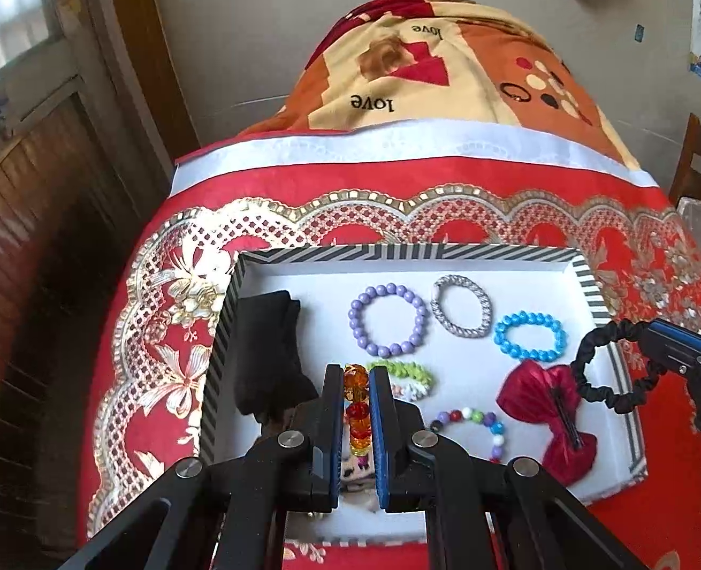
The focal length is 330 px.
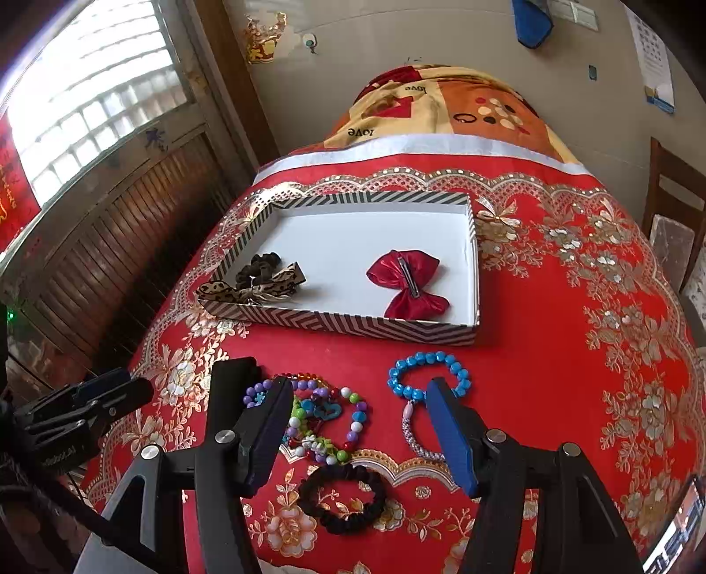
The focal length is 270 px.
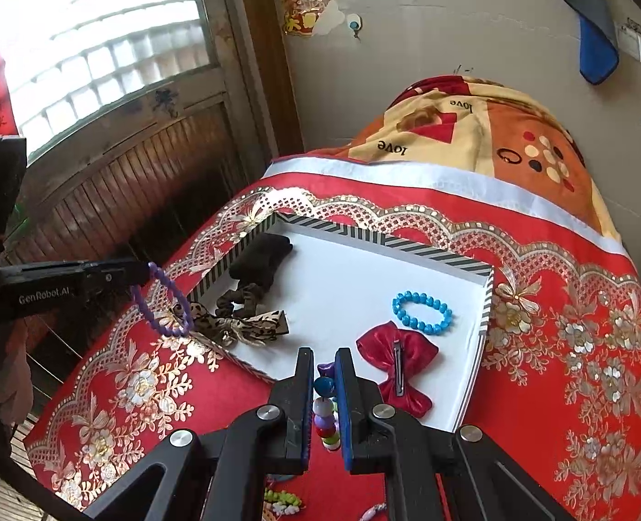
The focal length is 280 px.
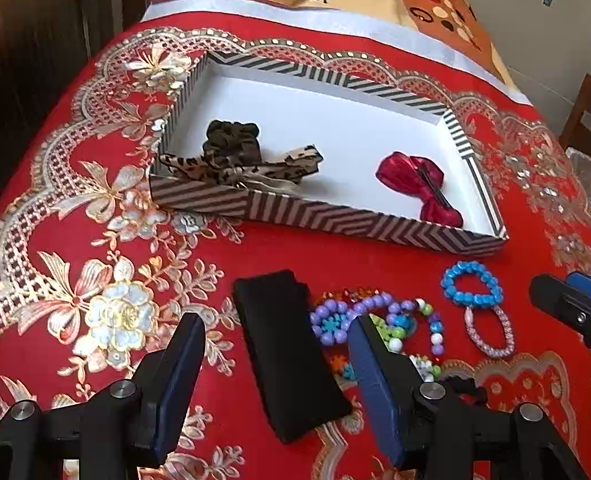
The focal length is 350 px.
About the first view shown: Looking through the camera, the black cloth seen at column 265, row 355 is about 217 millimeters away.
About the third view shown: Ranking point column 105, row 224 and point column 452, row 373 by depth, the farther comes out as point column 105, row 224.
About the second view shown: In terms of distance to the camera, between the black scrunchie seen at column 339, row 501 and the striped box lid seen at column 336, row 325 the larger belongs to the striped box lid.
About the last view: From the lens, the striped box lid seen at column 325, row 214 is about 274 millimeters away.
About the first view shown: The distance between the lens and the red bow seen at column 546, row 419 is 207 millimeters.
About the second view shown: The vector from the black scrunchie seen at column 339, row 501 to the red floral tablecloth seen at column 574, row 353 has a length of 256 millimeters.
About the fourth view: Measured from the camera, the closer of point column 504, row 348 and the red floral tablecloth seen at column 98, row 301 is the red floral tablecloth seen at column 98, row 301.
